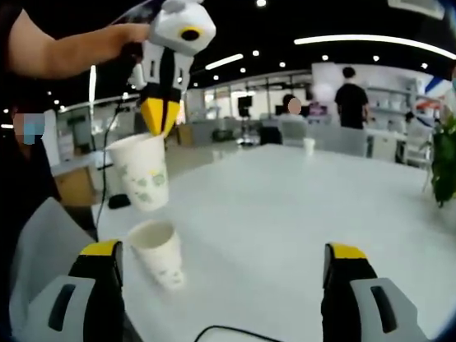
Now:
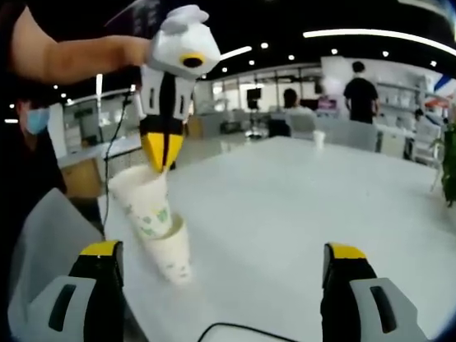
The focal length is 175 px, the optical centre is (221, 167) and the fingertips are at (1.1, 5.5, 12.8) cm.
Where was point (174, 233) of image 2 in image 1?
[166, 241]
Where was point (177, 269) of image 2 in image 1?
[170, 275]
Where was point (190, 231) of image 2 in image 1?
[182, 238]
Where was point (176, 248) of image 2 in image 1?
[168, 255]
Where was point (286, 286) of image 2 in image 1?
[281, 288]
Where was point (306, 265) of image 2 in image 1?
[300, 269]
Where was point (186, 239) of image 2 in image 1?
[178, 246]
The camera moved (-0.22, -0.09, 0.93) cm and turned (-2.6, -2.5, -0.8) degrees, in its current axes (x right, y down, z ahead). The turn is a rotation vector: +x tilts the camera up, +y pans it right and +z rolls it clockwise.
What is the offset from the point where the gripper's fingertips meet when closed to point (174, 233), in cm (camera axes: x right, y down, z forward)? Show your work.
Match in image 1: (166, 241)
Lens distortion: too large to triangulate
Depth ~ 20.6 cm
Right of the camera ~ -6.1 cm
Down from the camera ~ 8.4 cm
From the fingertips = (right, down, depth) - fingertips = (-6.1, 8.4, 20.6) - (1.1, 5.5, 12.8) = (-7.2, 2.9, 7.8) cm
Between the fingers? no
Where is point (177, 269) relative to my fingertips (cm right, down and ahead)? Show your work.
Match in image 1: (170, 275)
Lens distortion: too large to triangulate
Depth ~ 22.0 cm
Right of the camera ~ -6.5 cm
Down from the camera ~ 14.9 cm
From the fingertips = (right, down, depth) - fingertips = (-6.5, 14.9, 22.0) - (1.1, 5.5, 12.8) = (-7.6, 9.4, 9.2) cm
Between the fingers? no
